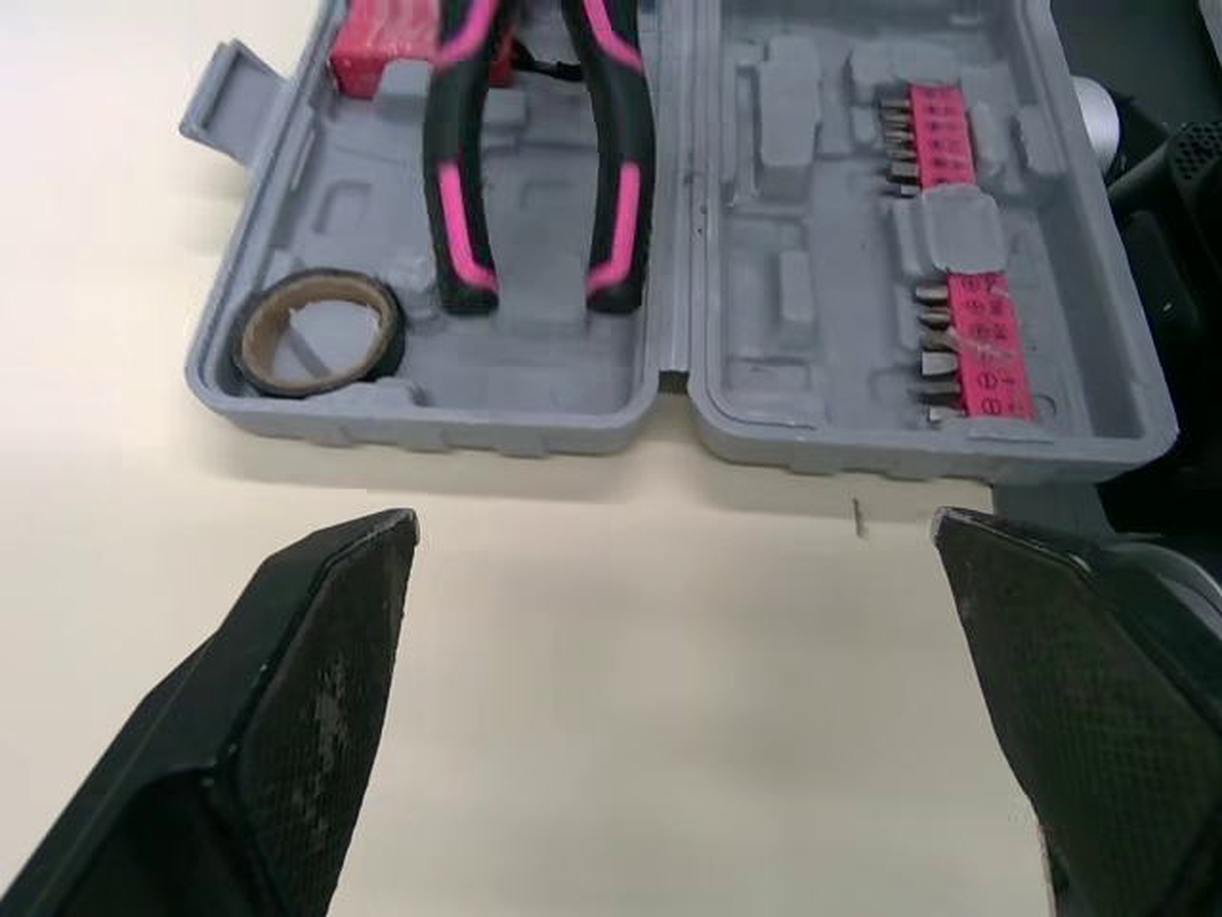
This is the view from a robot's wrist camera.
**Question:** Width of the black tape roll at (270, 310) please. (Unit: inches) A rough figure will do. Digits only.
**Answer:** 2

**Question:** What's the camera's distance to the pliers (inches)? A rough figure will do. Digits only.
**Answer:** 7

